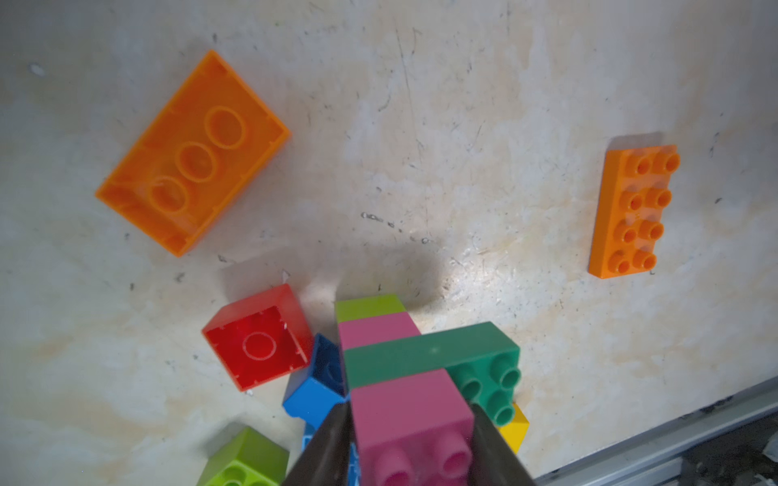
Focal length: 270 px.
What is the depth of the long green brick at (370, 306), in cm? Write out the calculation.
Actual size ≈ 3.0 cm
Edges: (335, 313), (400, 301)
Size in pixels = √((400 - 335)² + (313 - 301)²) = 66 px
Distance from the camera = focal length × actual size / size in pixels = 270 × 3.0 / 66 = 12.3 cm
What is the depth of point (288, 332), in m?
0.121
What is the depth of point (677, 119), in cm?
13.6
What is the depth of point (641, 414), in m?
0.206
